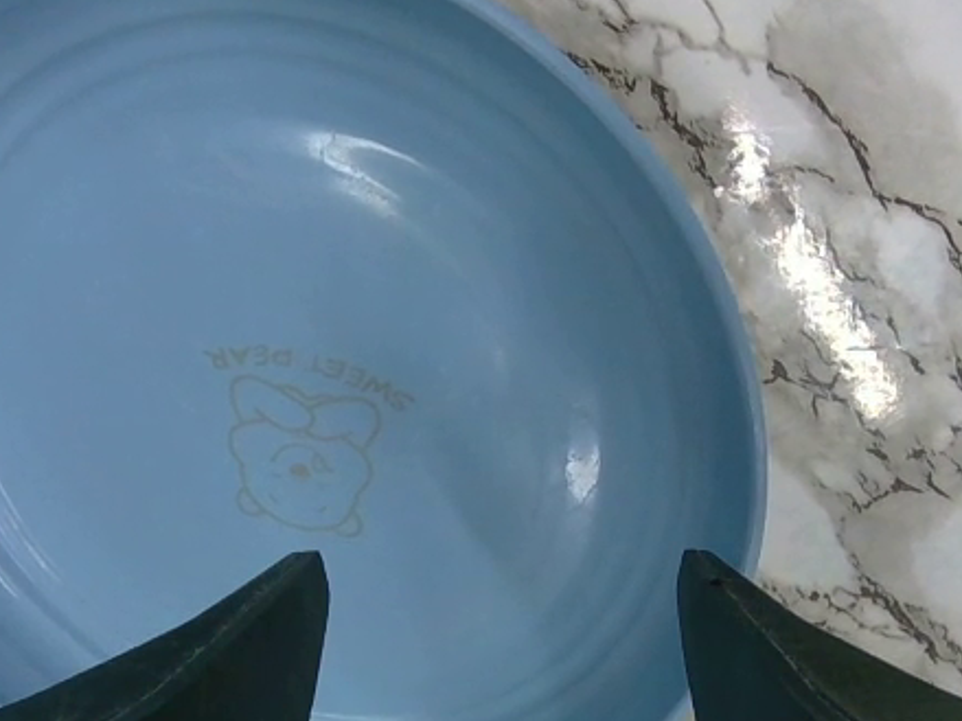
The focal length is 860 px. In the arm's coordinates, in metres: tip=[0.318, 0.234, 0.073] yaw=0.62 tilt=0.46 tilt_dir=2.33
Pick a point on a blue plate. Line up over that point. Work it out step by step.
Blue plate: at (244, 250)
Spot straight below the gripper: (518, 470)
Error right in the image ≈ -0.055 m
Error up in the image ≈ 0.047 m
Image right, in the arm's axes = (cos(yaw), sin(yaw)) = (cos(0.62), sin(0.62)) = (0.814, 0.581)
Image up, in the arm's axes = (-sin(yaw), cos(yaw)) = (-0.581, 0.814)
Move = error right * image right + error up * image up = -0.055 * (0.814, 0.581) + 0.047 * (-0.581, 0.814) = (-0.072, 0.006) m
New position = tip + move = (0.318, 0.234) + (-0.072, 0.006) = (0.246, 0.240) m
Length of the move = sqrt((-0.072)^2 + 0.006^2) = 0.072 m
Lined up already (within 0.02 m)? 0.072 >= 0.02, so no
